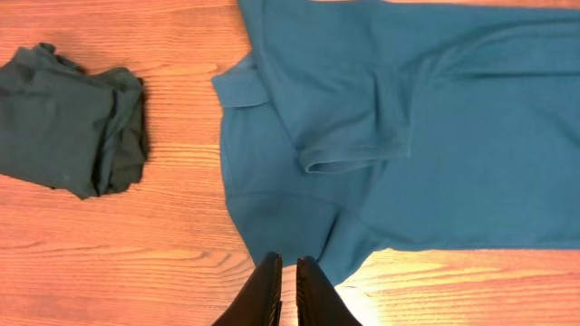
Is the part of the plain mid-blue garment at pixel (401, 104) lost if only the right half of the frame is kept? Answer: no
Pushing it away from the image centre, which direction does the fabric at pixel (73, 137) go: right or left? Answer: left
